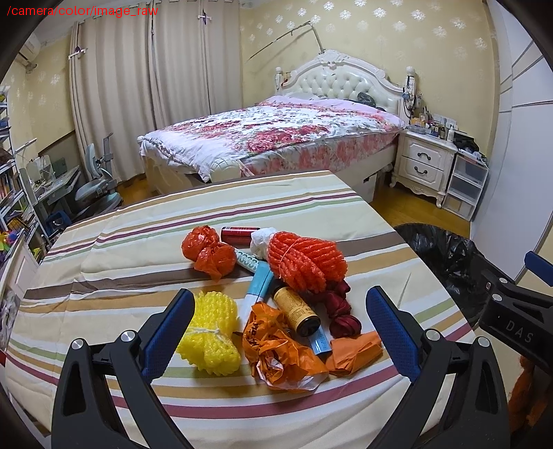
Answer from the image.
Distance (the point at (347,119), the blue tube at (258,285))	1357 millimetres.
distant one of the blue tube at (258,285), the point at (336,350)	The blue tube at (258,285).
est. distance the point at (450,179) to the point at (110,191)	3281 millimetres.
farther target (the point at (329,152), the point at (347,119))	The point at (347,119).
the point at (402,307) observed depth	194 millimetres.
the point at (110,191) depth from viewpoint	1709 millimetres.
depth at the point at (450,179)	1321 millimetres.
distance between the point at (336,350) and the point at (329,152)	925 millimetres.
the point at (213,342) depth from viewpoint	142 millimetres.
